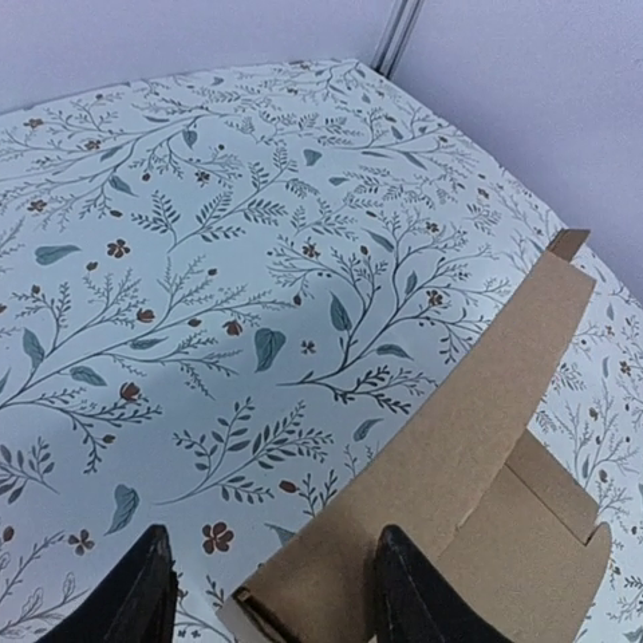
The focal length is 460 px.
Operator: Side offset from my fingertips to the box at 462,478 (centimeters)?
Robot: right: 5.1
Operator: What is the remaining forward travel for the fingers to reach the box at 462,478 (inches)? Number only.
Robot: 0.8
